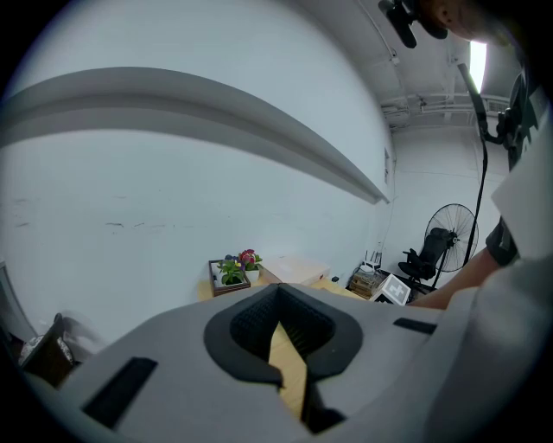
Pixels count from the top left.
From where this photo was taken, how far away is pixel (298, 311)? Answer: ~8.0 centimeters
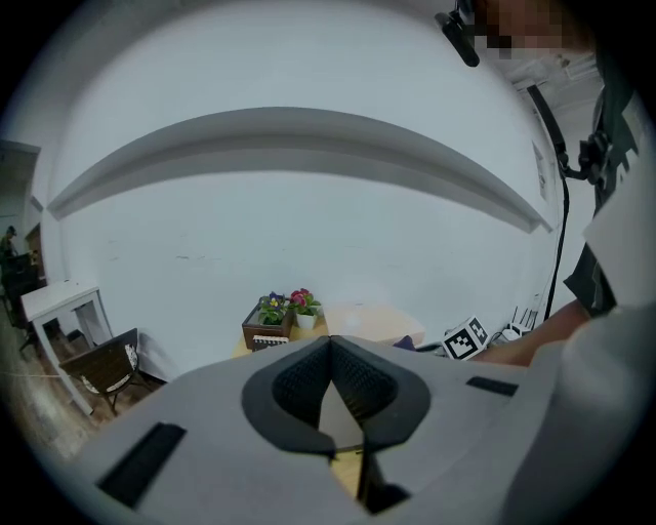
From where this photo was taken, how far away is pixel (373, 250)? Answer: ~62.3 centimeters
